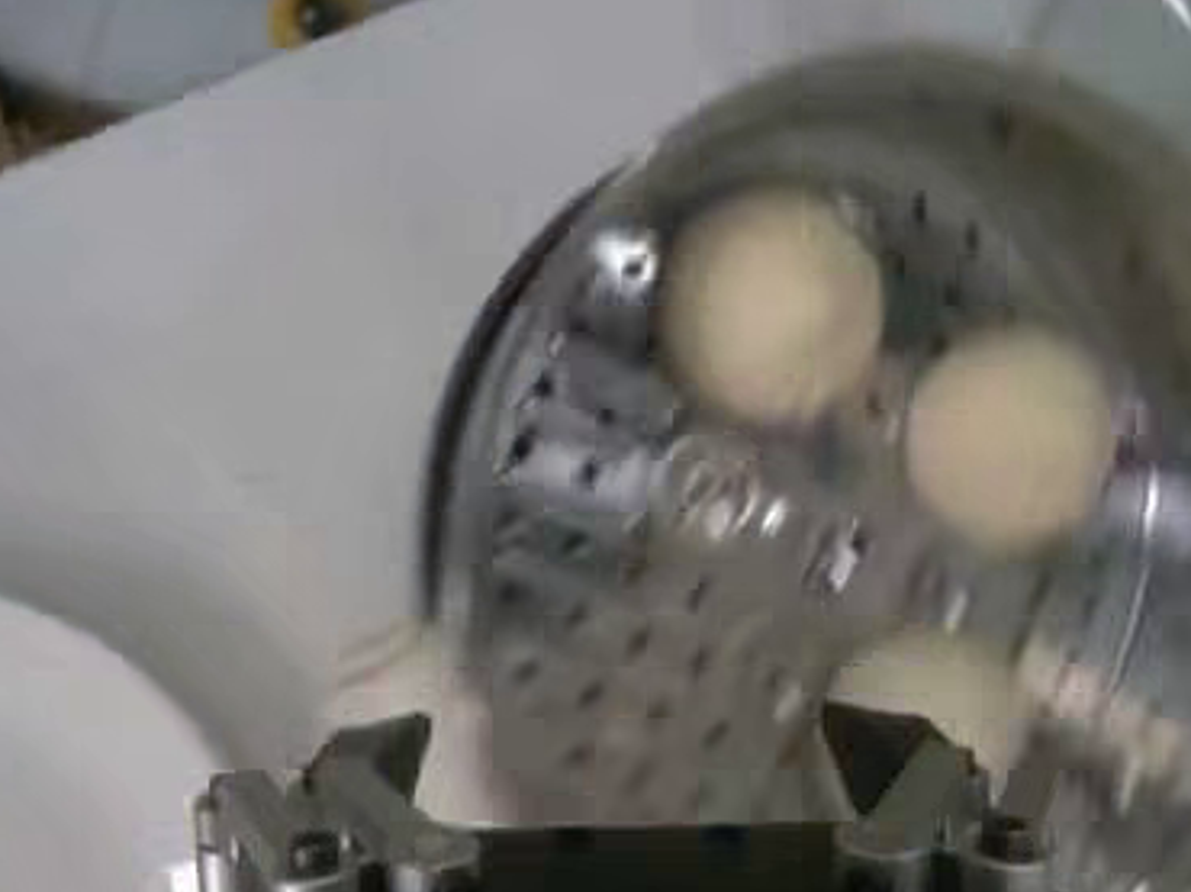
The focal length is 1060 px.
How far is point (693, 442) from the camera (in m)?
0.368
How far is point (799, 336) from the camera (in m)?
0.324
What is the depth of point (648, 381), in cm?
36.4
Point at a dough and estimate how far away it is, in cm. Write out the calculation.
Position in the image: (770, 297)
Endpoints: (772, 191), (772, 423)
Size in pixels = 423 - 191 = 232 px
Real size ~ 7.4 cm
Distance from the camera = focal length * real size / size in pixels = 1060 * 7.4 / 232 = 33.8 cm
